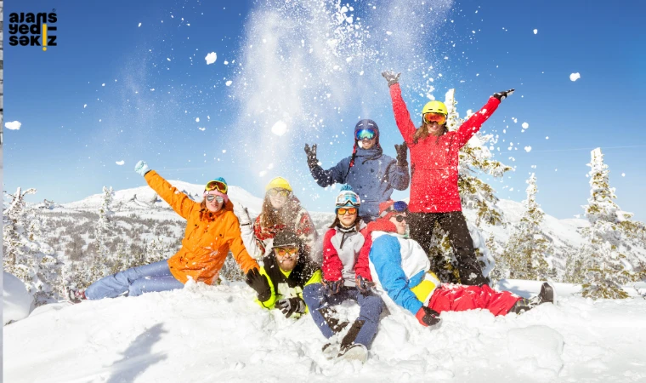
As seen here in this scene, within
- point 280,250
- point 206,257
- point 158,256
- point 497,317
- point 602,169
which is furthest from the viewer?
point 158,256

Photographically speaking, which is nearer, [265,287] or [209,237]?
[265,287]

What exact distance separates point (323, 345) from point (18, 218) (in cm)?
2038

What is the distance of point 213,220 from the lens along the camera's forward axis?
21.2 ft

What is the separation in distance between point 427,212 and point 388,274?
1.82 m

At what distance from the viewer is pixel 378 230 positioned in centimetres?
520

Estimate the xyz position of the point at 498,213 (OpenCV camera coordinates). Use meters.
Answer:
(5.93, 0.73, 12.33)

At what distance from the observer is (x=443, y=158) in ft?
20.0

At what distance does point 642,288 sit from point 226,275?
48.1m

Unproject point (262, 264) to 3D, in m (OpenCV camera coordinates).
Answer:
(-0.96, 1.15, 5.79)

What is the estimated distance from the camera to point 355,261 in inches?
212

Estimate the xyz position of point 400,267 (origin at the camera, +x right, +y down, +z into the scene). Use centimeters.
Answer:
(101, 99, 476)

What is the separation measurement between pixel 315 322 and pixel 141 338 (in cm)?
242

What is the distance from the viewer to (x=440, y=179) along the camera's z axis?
19.9 feet

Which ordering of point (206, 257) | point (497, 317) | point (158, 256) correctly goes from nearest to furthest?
point (497, 317) → point (206, 257) → point (158, 256)

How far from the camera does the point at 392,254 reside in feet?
15.7

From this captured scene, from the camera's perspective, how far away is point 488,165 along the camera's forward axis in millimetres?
12023

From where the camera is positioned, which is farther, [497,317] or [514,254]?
[514,254]

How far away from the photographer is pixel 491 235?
53.0ft

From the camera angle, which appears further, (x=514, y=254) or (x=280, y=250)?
(x=514, y=254)

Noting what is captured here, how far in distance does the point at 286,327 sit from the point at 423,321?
1.93 m

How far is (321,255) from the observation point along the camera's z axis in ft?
19.0

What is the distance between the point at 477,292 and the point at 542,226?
27.0 metres
